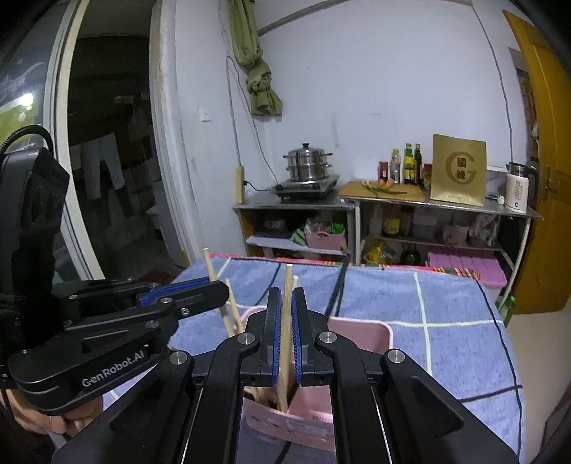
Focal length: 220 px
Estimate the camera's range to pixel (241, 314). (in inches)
16.3 in
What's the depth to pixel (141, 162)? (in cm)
248.5 cm
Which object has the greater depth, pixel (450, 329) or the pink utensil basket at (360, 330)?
Pixel (450, 329)
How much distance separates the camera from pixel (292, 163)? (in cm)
125.1 cm
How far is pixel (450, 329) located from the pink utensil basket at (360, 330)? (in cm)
23.7 cm
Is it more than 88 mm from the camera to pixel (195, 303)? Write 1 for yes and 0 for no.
1
